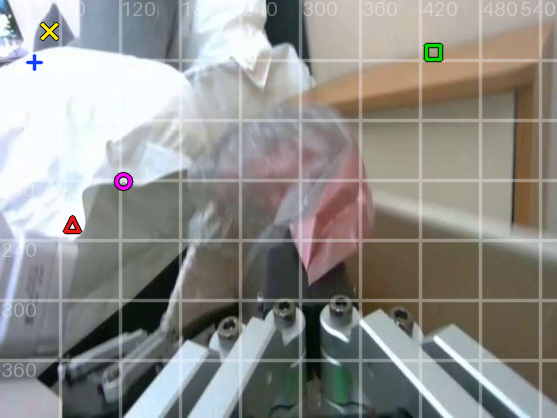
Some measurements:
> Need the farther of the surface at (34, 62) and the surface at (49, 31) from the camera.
the surface at (49, 31)
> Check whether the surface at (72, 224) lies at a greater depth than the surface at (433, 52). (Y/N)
N
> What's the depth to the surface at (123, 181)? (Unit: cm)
about 30.8 cm
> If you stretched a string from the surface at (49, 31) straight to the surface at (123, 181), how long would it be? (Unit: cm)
about 115.2 cm
